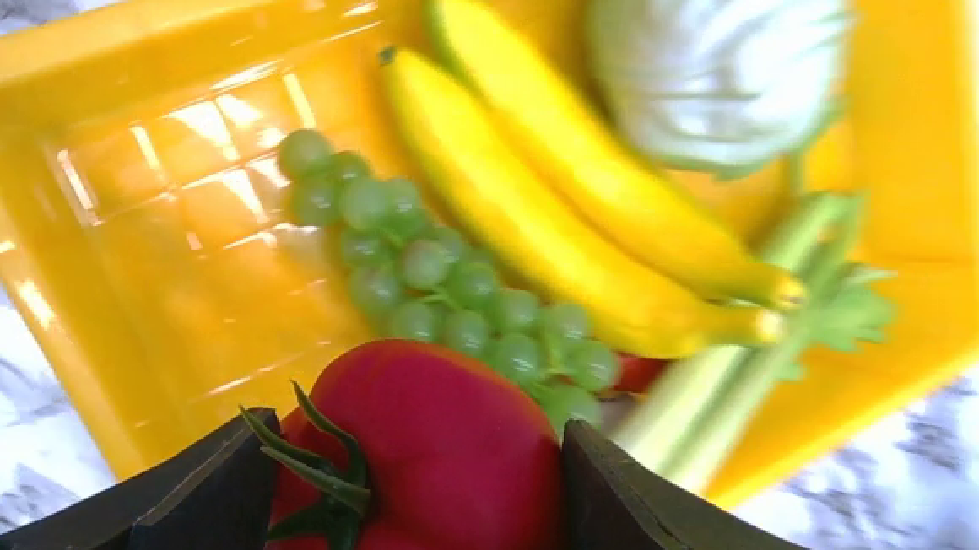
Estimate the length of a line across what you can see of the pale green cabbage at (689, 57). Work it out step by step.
Physical span ≈ 8.3 cm
Endpoints: (589, 57), (843, 57)
Span in the image = 843 - 589 = 254 px
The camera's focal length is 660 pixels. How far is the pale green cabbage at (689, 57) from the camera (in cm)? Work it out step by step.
Depth = focal length * physical span / span in the image = 660 * 8.3 / 254 = 21.6 cm
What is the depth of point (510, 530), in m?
0.12
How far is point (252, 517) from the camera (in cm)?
12.5
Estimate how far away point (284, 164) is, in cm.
23.5
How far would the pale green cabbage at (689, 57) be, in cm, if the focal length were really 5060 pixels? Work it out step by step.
Depth = focal length * physical span / span in the image = 5060 * 8.3 / 254 = 165.3 cm
